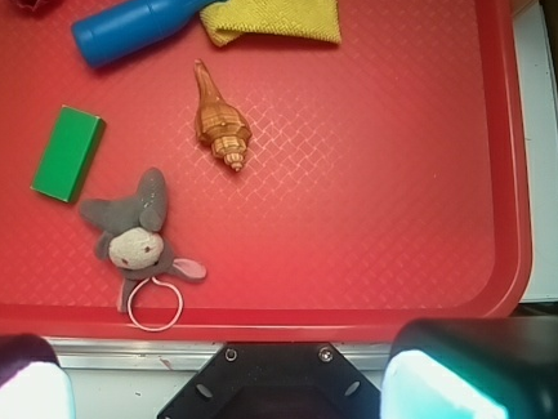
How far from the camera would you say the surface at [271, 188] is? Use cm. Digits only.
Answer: 32.5
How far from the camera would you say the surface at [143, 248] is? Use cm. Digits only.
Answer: 28.1
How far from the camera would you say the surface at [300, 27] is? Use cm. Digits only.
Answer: 32.1
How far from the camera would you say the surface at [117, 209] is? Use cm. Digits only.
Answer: 29.1
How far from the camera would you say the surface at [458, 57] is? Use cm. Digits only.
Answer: 35.4
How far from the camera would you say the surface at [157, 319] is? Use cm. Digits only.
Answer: 29.6
